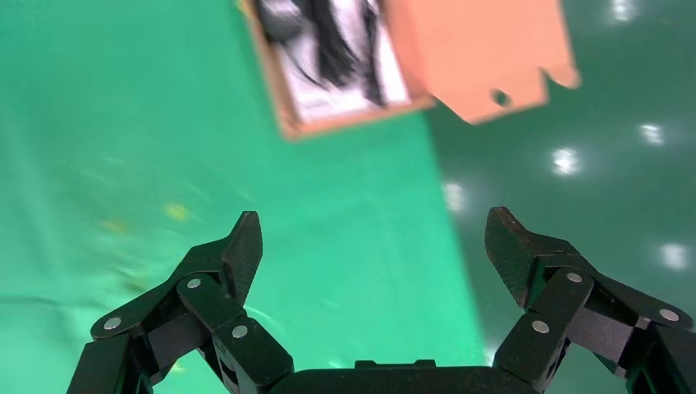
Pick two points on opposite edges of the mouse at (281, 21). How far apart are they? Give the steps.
Physical size ≈ 5.1 cm
Opposite edges: (260, 21), (304, 21)
Apparent size = 304 - 260 = 44 px
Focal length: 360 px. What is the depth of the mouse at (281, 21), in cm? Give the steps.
Distance from the camera = focal length × physical size / apparent size = 360 × 5.1 / 44 = 41.7 cm
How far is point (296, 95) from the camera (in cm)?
41.7
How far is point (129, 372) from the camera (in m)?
0.08
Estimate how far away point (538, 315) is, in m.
0.09
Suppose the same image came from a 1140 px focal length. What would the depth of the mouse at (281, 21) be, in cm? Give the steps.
Distance from the camera = focal length × physical size / apparent size = 1140 × 5.1 / 44 = 132.1 cm
